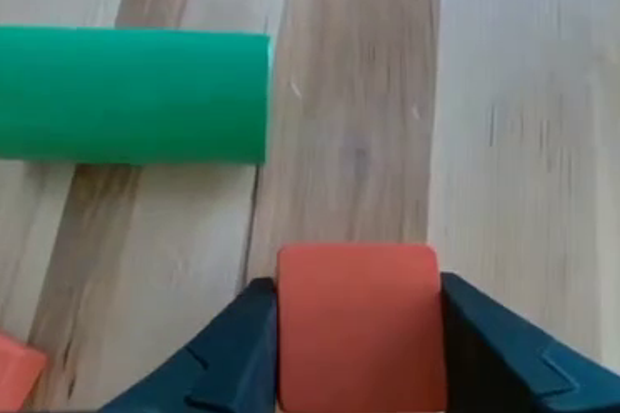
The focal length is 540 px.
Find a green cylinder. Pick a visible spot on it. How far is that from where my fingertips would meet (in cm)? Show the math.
Where the fingertips would meet: at (351, 300), depth ≈ 10.9 cm
Green cylinder: at (87, 95), depth ≈ 11.3 cm
Ahead = object depth − fingertip depth = 11.3 − 10.9 = 0.4 cm
Right of the fingertips ≈ -5.5 cm
Down from the fingertips ≈ -4.2 cm
Straight-line distance = √(ahead² + right² + down²) = √(0.4² + (-5.5)² + (-4.2)²) = 6.9 cm
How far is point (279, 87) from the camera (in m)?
0.144
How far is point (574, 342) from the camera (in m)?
0.129
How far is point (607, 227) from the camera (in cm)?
13.8
